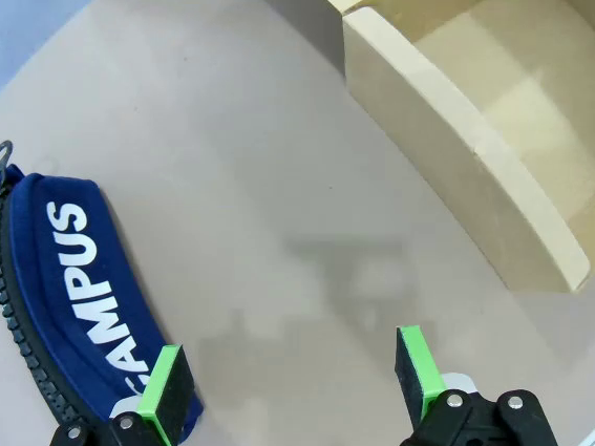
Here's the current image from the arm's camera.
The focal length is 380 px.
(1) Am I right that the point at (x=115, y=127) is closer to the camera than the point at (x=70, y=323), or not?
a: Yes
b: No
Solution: b: No
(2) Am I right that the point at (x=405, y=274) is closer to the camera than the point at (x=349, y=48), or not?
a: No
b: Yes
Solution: a: No
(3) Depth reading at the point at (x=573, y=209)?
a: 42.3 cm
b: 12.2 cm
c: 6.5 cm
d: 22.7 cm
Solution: d: 22.7 cm
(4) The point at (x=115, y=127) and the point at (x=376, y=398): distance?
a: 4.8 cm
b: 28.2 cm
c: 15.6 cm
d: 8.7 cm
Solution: b: 28.2 cm
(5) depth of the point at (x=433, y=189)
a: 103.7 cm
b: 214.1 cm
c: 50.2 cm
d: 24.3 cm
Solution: d: 24.3 cm
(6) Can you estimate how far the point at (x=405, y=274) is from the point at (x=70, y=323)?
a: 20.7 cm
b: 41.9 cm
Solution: a: 20.7 cm
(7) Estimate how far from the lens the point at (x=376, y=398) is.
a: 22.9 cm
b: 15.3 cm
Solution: a: 22.9 cm
